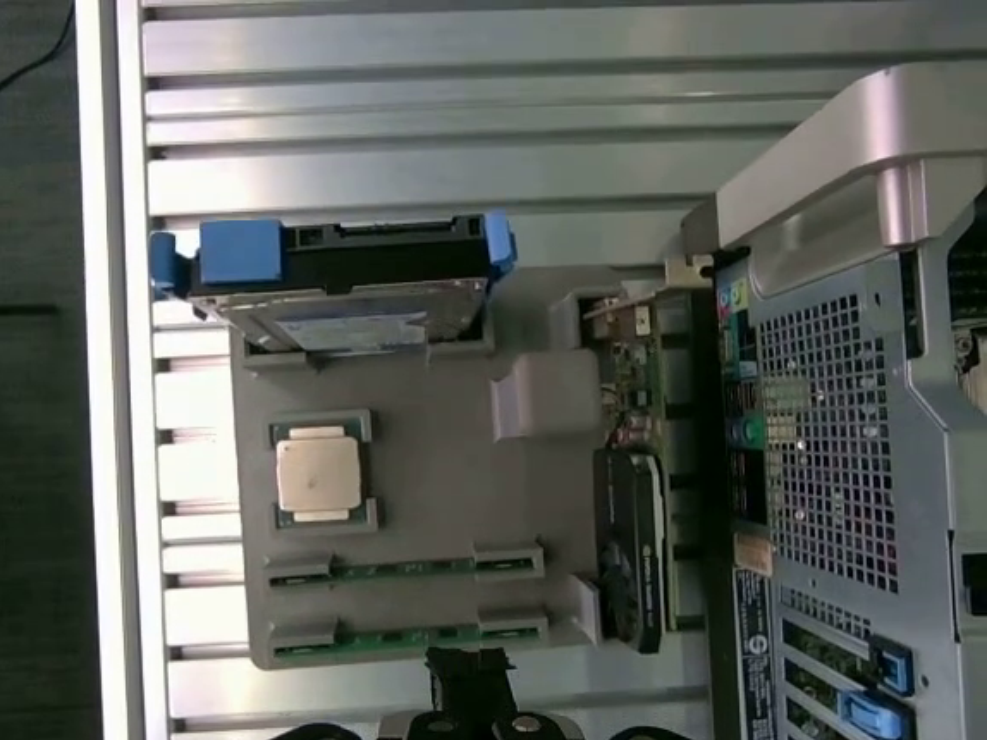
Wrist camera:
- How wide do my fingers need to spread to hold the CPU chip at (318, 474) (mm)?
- ~43 millimeters
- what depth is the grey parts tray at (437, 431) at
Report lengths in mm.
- ~371 millimeters
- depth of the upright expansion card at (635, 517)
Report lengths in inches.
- ~11.8 inches
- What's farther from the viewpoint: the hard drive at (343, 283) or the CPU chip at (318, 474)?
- the CPU chip
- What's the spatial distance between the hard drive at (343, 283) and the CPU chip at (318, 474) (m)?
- ~0.154 meters
